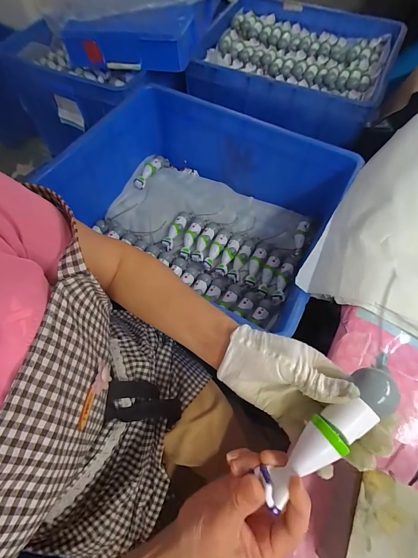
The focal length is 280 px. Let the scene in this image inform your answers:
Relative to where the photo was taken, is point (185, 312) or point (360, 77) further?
point (360, 77)

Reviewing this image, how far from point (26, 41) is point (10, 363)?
1.192 m

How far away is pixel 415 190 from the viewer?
1.579 ft

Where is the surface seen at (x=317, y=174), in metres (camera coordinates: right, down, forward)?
(0.273, -0.262, 0.708)

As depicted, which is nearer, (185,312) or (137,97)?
(185,312)

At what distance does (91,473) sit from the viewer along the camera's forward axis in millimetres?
367

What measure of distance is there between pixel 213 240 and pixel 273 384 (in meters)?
0.544

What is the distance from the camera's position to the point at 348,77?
885mm

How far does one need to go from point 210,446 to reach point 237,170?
0.697 m

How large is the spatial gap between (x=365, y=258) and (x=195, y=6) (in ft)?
3.058

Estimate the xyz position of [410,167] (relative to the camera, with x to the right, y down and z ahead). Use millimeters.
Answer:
(364, -202, 508)

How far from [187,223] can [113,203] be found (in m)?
0.226

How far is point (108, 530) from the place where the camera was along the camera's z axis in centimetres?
40.2

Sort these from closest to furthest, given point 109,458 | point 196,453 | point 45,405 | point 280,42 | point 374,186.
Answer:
point 45,405 → point 109,458 → point 196,453 → point 374,186 → point 280,42

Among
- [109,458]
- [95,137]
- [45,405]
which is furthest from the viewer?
[95,137]

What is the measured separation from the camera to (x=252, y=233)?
78.6 cm

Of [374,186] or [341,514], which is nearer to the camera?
[341,514]

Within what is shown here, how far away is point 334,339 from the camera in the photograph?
385mm

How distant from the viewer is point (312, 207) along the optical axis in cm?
77.5

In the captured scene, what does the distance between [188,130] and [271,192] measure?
11.63 inches

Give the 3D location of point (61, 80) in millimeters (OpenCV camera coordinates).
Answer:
(-431, -582, 822)

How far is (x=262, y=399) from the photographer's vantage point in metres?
0.263

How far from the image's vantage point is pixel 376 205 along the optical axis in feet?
1.644
